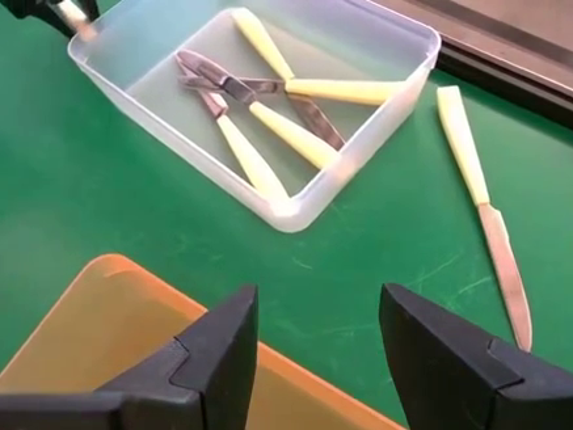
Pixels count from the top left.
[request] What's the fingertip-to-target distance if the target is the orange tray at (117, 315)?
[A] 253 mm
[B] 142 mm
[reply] [A]
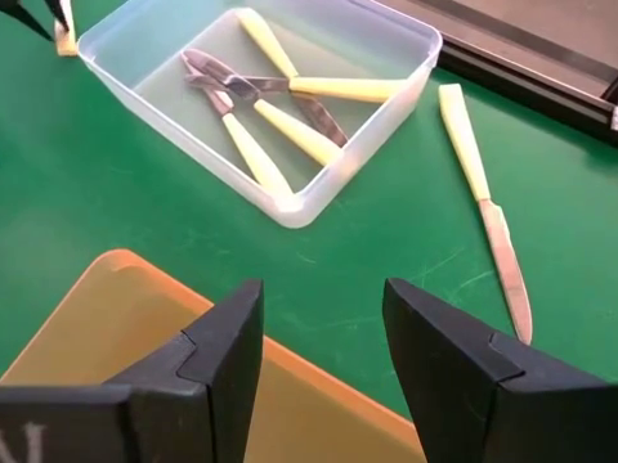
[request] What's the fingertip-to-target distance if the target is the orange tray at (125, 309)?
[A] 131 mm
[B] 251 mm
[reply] [B]
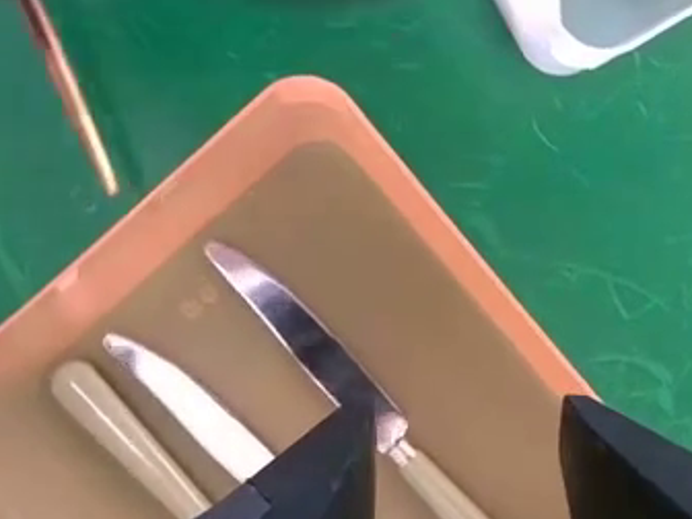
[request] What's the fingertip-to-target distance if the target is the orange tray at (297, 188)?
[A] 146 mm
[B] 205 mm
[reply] [B]
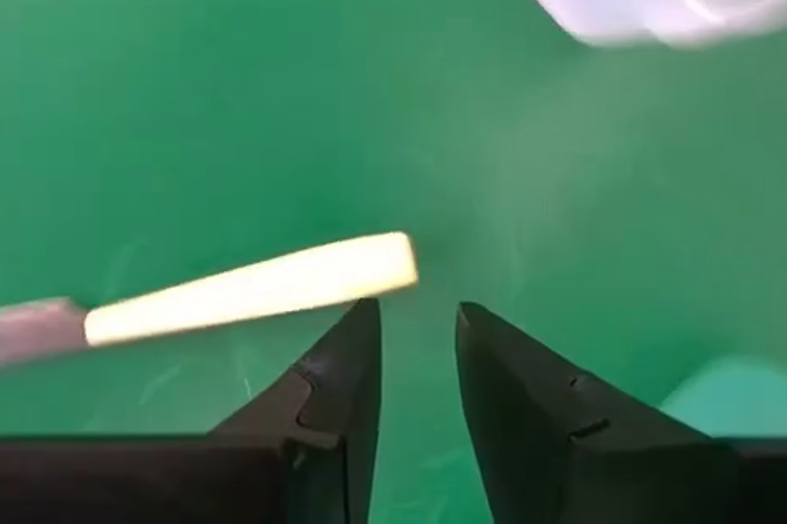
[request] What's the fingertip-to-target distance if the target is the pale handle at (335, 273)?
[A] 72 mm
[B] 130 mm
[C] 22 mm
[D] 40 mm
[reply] [A]
